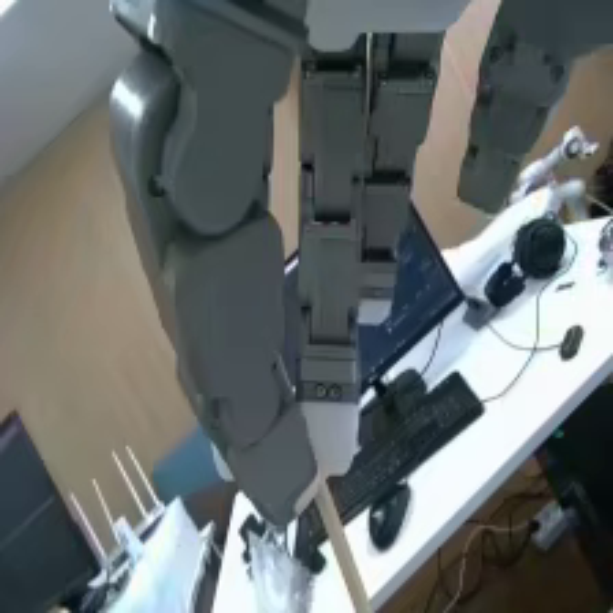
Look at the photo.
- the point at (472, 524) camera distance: 1.53 meters
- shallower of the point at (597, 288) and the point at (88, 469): The point at (597, 288)
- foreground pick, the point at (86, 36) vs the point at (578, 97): The point at (86, 36)
